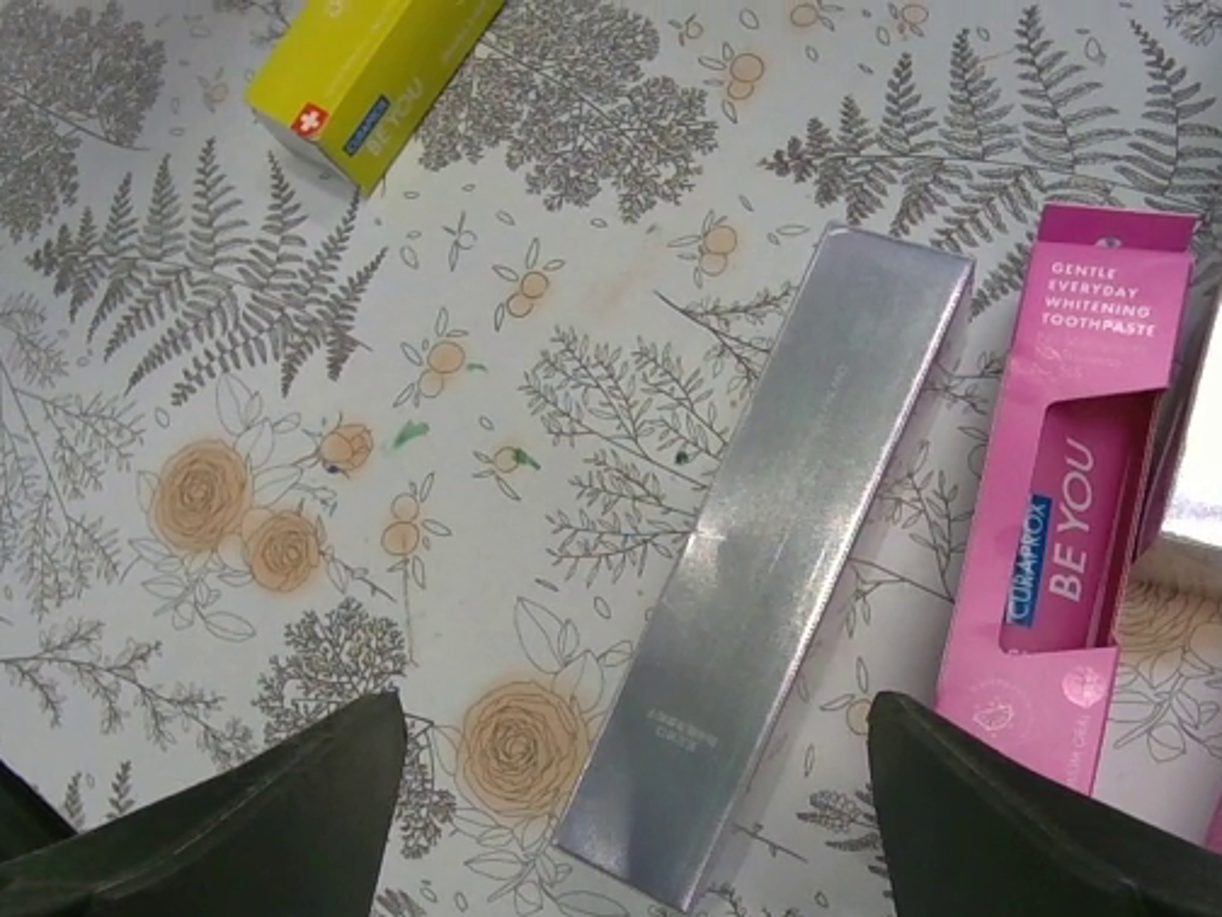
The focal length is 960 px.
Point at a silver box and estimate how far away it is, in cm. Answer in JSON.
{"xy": [878, 309], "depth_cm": 22.8}
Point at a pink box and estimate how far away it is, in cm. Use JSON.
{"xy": [1031, 656], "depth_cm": 21.5}
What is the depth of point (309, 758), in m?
0.11
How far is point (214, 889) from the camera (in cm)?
8.5
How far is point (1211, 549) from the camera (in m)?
0.20
